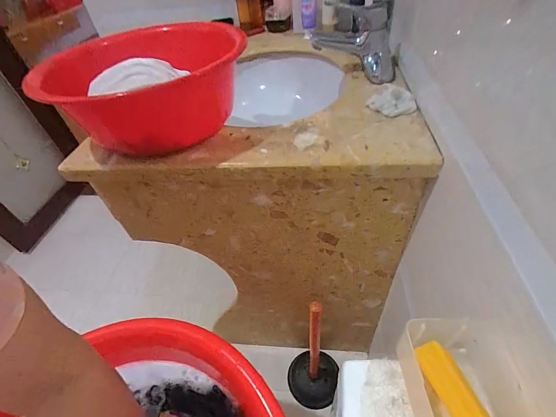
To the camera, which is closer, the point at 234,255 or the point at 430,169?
the point at 430,169

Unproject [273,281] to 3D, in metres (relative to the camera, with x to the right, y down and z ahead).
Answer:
(-0.011, 0.174, 0.708)

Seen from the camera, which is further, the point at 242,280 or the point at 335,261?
the point at 242,280

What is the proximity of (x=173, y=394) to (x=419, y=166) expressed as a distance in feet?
1.724

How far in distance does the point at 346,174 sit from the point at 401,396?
27.0cm

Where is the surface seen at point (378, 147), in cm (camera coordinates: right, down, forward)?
(14.5, -8.7, 42.3)

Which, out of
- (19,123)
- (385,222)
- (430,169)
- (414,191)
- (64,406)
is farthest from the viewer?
(19,123)

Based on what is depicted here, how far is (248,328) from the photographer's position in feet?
2.925

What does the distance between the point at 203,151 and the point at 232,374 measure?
1.130ft

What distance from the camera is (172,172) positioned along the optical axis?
0.452 metres

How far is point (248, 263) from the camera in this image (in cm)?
65.6

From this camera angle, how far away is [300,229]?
1.828ft

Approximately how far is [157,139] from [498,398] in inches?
19.75

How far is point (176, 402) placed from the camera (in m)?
0.484

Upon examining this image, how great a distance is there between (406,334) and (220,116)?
41.2 centimetres

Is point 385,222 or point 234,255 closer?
point 385,222

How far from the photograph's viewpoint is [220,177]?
0.454 metres

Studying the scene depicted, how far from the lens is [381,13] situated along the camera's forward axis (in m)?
0.511

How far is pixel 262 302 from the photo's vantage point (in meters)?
0.786

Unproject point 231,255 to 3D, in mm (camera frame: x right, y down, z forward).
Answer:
(-99, 100, 631)

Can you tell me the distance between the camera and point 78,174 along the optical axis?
47.8 centimetres

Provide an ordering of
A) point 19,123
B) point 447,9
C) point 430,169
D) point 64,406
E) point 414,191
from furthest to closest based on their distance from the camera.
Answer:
point 19,123
point 447,9
point 414,191
point 430,169
point 64,406

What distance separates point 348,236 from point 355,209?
0.074 meters
